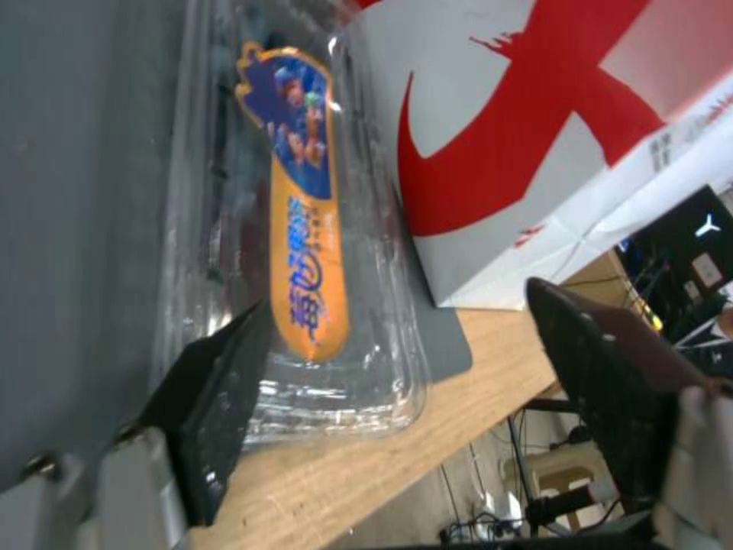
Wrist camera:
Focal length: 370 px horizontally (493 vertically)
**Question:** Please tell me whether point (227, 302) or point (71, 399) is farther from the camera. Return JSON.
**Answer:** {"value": "point (227, 302)"}

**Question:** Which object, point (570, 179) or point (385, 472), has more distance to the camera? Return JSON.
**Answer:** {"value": "point (570, 179)"}

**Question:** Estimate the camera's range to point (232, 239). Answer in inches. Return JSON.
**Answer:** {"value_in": 6.0}

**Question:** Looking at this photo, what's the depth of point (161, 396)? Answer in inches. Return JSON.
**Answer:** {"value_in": 3.3}

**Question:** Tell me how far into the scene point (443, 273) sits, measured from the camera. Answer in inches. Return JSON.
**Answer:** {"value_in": 10.3}

